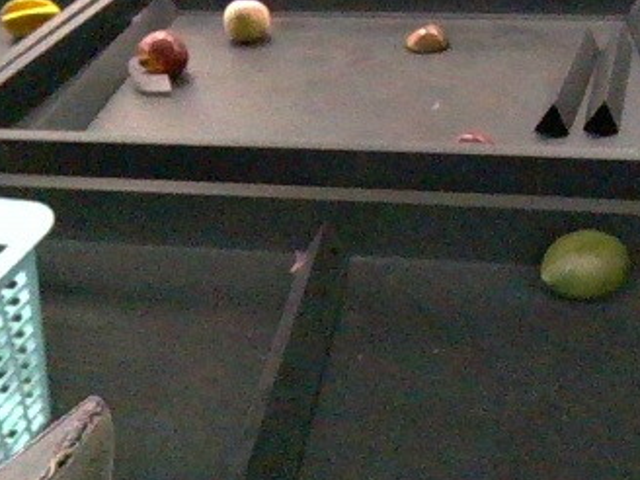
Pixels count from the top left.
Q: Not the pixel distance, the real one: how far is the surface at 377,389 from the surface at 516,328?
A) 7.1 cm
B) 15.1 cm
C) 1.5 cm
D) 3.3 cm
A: B)
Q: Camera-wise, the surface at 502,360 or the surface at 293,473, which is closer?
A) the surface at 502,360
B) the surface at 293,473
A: B)
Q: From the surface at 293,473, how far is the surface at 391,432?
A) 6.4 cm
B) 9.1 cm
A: B)
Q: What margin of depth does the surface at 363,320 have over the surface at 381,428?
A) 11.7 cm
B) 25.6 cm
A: A)
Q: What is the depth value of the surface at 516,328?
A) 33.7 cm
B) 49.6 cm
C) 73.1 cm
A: C)
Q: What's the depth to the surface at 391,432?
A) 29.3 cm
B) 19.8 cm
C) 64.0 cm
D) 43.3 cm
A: C)
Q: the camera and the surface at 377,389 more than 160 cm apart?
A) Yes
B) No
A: B)
